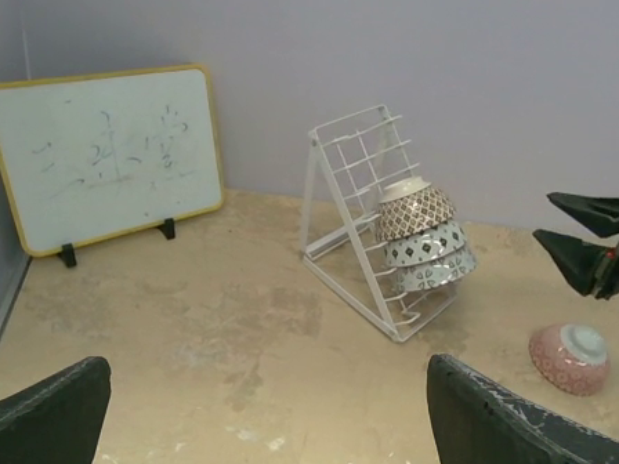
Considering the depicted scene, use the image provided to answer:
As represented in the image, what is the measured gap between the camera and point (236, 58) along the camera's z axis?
2.552ft

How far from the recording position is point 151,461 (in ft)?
1.78

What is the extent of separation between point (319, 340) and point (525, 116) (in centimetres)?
48.8

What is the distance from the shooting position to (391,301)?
79.7cm

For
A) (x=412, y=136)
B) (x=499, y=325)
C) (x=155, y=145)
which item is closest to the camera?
(x=155, y=145)

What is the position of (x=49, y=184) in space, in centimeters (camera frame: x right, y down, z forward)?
(-32.9, -6.0, 67.5)

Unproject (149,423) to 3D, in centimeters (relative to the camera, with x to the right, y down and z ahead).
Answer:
(-17.6, 21.1, 57.3)

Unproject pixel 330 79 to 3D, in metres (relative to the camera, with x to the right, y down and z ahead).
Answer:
(0.031, -0.222, 0.809)

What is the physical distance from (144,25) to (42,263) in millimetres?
345

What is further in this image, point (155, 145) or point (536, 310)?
point (536, 310)

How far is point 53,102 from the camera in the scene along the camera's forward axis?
26.05 inches

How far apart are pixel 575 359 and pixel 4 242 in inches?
31.19

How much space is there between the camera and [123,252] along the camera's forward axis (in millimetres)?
750

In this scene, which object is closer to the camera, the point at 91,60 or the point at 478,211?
the point at 91,60

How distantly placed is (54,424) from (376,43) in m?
0.75

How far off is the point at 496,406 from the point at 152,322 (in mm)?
623

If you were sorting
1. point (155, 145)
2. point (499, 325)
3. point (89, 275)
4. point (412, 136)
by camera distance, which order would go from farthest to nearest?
point (412, 136), point (499, 325), point (155, 145), point (89, 275)

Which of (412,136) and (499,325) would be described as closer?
(499,325)

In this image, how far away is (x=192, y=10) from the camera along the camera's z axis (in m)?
0.73

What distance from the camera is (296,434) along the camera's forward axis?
60.3cm

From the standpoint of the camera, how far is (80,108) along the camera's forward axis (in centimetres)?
68.4

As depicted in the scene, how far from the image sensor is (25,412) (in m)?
0.10

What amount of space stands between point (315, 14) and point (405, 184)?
0.850ft
